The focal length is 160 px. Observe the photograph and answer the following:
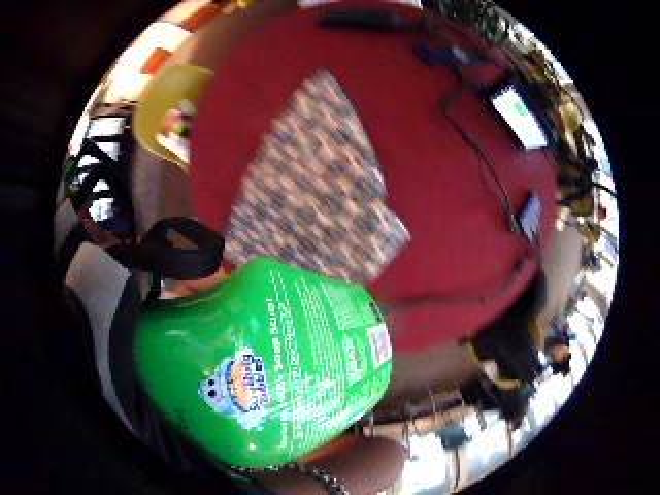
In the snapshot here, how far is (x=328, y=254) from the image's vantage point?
0.706ft

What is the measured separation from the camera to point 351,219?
19.6 centimetres

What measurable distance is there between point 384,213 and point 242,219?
0.218 metres

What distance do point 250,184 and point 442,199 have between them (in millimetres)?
287

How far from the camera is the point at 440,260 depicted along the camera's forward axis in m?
0.213

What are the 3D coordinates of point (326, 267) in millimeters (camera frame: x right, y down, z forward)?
(-12, 41, 221)

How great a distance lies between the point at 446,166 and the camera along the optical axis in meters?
0.183

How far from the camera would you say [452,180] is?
186mm

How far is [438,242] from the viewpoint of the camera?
0.208m

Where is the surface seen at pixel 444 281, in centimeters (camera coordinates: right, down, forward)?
(18.0, 7.1, 21.7)

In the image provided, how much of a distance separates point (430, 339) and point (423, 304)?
0.307 feet

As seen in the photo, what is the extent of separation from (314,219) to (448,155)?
8.67 inches

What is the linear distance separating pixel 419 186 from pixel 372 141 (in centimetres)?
9.3

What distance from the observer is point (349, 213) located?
195 mm

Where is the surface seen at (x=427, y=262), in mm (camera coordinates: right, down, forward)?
(142, 38, 215)

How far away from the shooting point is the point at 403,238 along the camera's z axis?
19.1 centimetres

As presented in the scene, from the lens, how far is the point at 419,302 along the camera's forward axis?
0.753 ft

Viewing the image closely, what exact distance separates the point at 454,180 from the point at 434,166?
1.56 inches
